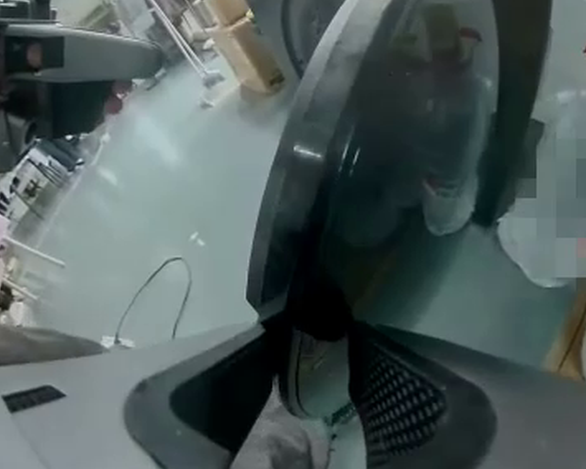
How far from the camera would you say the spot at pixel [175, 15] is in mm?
2258 millimeters.
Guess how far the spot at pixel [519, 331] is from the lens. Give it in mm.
473 millimeters.
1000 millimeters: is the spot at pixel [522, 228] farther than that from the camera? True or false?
False.
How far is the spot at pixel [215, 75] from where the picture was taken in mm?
1699 millimeters.
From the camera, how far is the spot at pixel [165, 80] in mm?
3025 millimeters.
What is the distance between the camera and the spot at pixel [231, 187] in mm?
1183 millimeters.
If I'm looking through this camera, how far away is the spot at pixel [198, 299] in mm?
949 millimeters.
